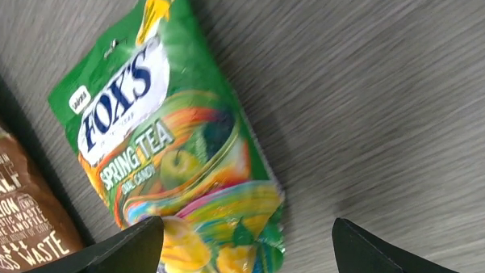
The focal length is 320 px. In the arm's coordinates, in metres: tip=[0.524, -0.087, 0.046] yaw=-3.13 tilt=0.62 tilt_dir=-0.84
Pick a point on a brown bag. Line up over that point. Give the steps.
Brown bag: pixel (25, 207)
Going straight down, the gripper lands at: (246, 221)
Gap right in the picture ≈ -0.165 m
Gap up in the picture ≈ -0.028 m, after correcting for the viewing angle (in raw pixels, the point is above the landing spot)
Picture right, in the arm's axes = (cos(yaw), sin(yaw)) = (cos(-3.13), sin(-3.13)) = (-1.000, -0.012)
Picture up, in the arm's axes = (-sin(yaw), cos(yaw)) = (0.012, -1.000)
Move = gap right × picture right + gap up × picture up = -0.165 × (-1.000, -0.012) + (-0.028) × (0.012, -1.000) = (0.165, 0.030) m
New position = tip + move = (0.524, -0.087) + (0.165, 0.030) = (0.689, -0.057) m
Length of the move = √(0.165² + 0.030²) = 0.168 m
Lined up to begin with (within 0.02 m)? 0.168 ≥ 0.02, so no
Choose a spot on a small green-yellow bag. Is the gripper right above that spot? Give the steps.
Small green-yellow bag: pixel (182, 159)
Going straight down, the gripper lands at: (246, 221)
Gap right in the picture ≈ -0.021 m
Gap up in the picture ≈ 0.032 m
Picture right, in the arm's axes = (cos(yaw), sin(yaw)) = (cos(-3.13), sin(-3.13)) = (-1.000, -0.012)
Picture up, in the arm's axes = (-sin(yaw), cos(yaw)) = (0.012, -1.000)
Move = gap right × picture right + gap up × picture up = -0.021 × (-1.000, -0.012) + 0.032 × (0.012, -1.000) = (0.021, -0.032) m
New position = tip + move = (0.524, -0.087) + (0.021, -0.032) = (0.545, -0.119) m
Length of the move = √(0.021² + (-0.032)²) = 0.038 m
Lined up (within 0.02 m)? 0.038 ≥ 0.02, so no
